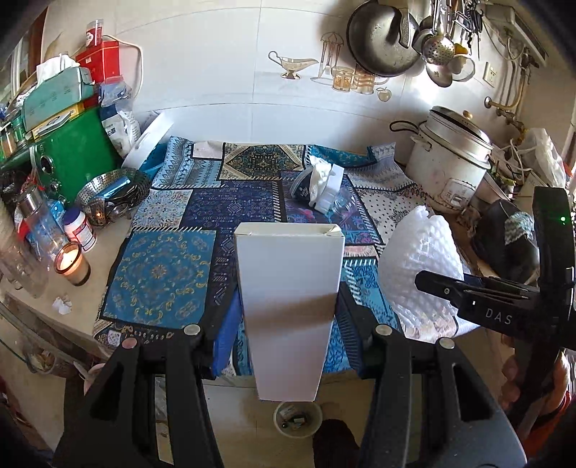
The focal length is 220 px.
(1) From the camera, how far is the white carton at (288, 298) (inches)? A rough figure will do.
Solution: 4
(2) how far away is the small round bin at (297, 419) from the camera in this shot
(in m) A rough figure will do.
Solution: 0.66
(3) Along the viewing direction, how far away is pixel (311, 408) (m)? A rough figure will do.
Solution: 0.64
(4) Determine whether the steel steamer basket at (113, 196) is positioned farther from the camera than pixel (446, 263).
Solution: yes
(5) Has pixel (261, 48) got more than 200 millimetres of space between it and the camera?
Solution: yes
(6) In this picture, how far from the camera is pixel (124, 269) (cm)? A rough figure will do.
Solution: 31
